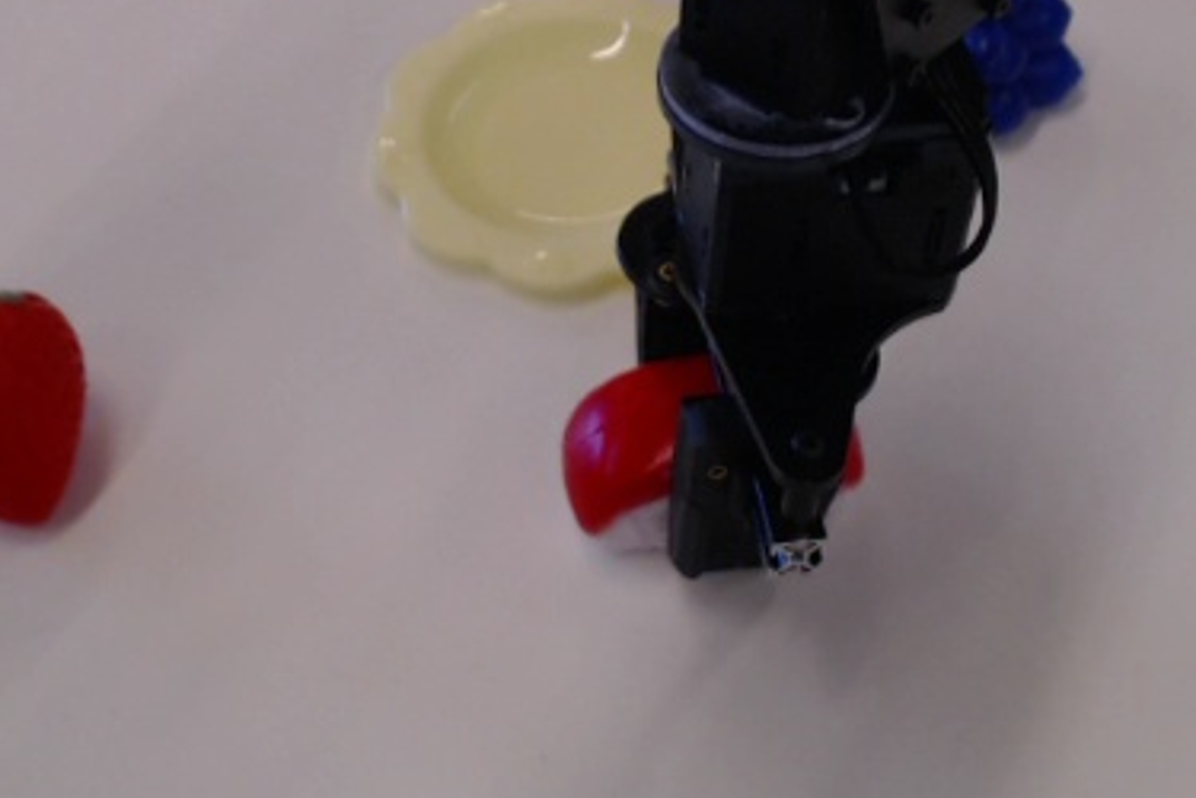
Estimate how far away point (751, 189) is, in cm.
32.4
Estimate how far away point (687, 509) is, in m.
0.36
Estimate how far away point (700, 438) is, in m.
0.35
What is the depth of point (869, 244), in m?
0.34
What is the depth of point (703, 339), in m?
0.40
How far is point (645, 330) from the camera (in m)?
0.40
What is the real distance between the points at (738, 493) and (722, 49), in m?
0.09
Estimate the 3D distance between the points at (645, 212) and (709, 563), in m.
0.07
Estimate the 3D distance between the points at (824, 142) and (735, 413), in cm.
6.1
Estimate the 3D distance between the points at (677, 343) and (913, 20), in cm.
12.1
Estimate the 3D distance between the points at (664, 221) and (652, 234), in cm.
0.4
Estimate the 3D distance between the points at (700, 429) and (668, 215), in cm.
5.2
